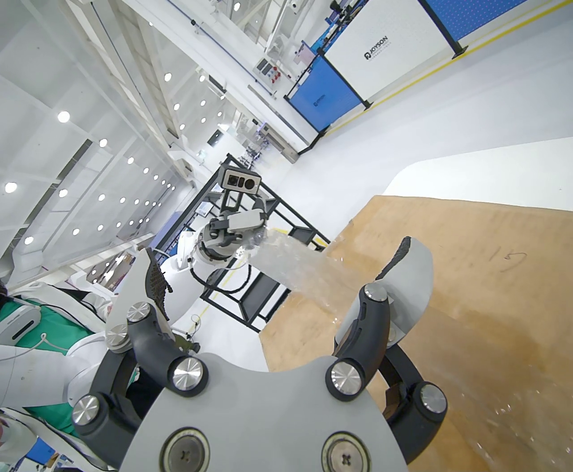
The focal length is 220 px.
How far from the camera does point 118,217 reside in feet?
17.39

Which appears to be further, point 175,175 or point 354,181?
point 175,175

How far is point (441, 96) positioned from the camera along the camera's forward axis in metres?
1.74

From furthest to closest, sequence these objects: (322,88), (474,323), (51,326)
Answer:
(322,88) > (51,326) > (474,323)

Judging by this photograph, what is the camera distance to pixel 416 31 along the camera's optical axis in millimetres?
2030

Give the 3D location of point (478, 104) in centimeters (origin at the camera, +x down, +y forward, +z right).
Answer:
(-88.8, 132.1, 145.5)

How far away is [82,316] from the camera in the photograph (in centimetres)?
70.1

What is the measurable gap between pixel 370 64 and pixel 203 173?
4095mm

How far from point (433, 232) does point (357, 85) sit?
3.67 meters

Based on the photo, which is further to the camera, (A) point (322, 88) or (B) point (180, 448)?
(A) point (322, 88)

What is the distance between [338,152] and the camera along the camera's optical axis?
2962 millimetres

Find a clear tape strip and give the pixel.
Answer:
(292,263)

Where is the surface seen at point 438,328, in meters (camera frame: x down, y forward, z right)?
(0.061, 0.128, 0.107)

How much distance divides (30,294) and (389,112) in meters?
3.26

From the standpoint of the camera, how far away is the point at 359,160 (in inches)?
90.10

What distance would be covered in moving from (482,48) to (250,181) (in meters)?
2.84

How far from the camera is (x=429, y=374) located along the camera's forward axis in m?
0.12

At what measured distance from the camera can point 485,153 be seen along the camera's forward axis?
34.3 centimetres
